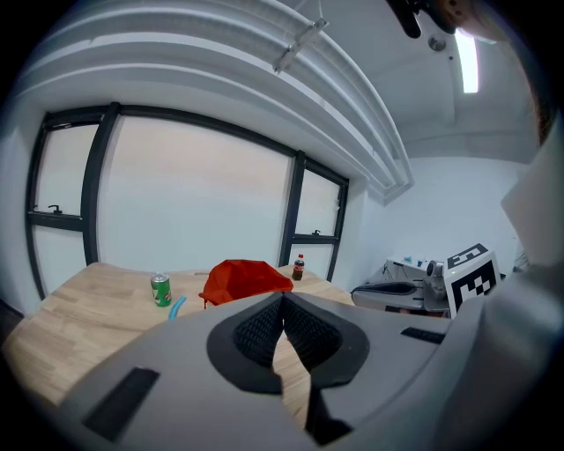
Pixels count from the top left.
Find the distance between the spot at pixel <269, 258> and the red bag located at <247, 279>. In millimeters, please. ~976 mm
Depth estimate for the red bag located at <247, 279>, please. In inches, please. The depth is 13.2 in.
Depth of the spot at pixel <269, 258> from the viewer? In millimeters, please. Approximately 1298 mm.
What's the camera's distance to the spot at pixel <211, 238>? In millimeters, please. It's roughly 979 mm from the lens.
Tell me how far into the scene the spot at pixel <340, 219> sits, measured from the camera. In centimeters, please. Close to 175.0 cm.
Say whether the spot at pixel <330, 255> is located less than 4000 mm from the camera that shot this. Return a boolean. True
